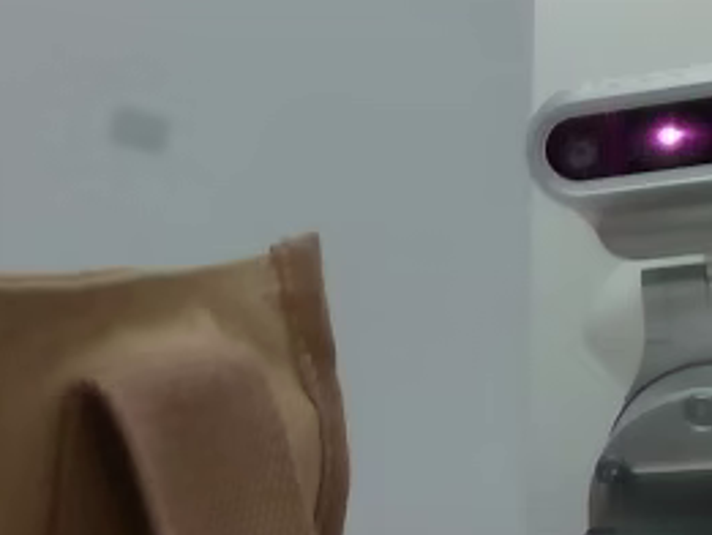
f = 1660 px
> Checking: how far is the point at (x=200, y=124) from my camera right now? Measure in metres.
About 0.881m
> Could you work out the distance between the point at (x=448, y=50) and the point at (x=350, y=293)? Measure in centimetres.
About 13.8cm
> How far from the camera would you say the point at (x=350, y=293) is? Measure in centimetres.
About 87.7cm
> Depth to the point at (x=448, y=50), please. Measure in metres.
About 0.876m
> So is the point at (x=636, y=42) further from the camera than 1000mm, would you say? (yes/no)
Yes
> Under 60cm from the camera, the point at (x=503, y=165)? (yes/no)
No
